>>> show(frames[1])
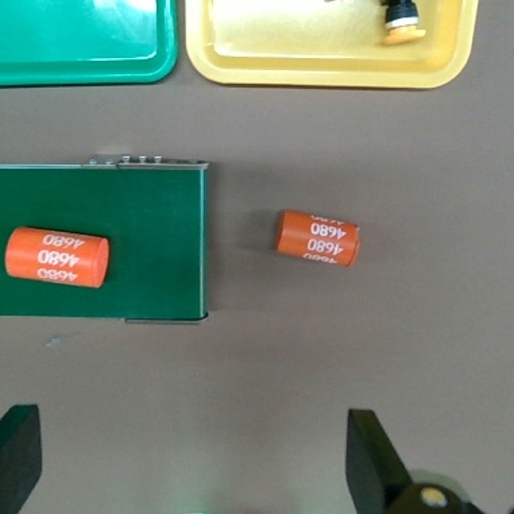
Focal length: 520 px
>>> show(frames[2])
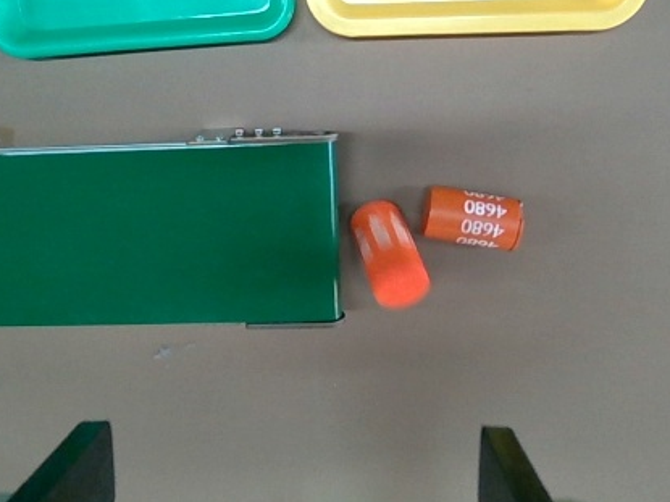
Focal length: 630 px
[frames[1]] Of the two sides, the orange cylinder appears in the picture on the left.
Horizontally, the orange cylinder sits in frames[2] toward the right.
